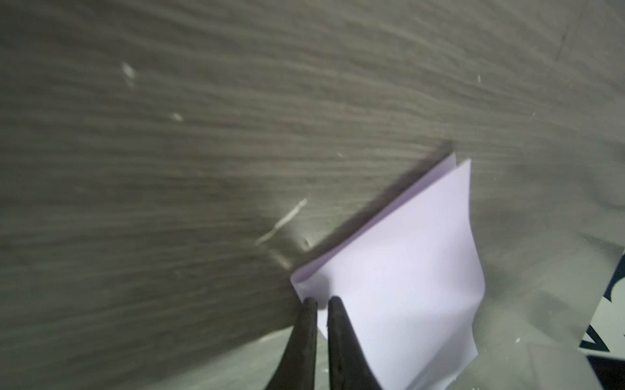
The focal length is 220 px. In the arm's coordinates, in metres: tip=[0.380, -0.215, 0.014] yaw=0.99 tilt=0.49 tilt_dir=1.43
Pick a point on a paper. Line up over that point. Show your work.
Paper: pixel (406, 269)
Where the gripper would land: (314, 306)
Gap right in the image ≈ 0.054 m
Gap up in the image ≈ 0.002 m
Image right, in the arm's axes = (cos(yaw), sin(yaw)) = (cos(0.99), sin(0.99)) = (0.549, 0.836)
Image up, in the arm's axes = (-sin(yaw), cos(yaw)) = (-0.836, 0.549)
Move = gap right × image right + gap up × image up = 0.054 × (0.549, 0.836) + 0.002 × (-0.836, 0.549) = (0.028, 0.046) m
Target = tip + move = (0.380, -0.215) + (0.028, 0.046) = (0.408, -0.169) m
Length of the move = √(0.028² + 0.046²) = 0.054 m
Lined up already (within 0.02 m)? 0.054 ≥ 0.02, so no
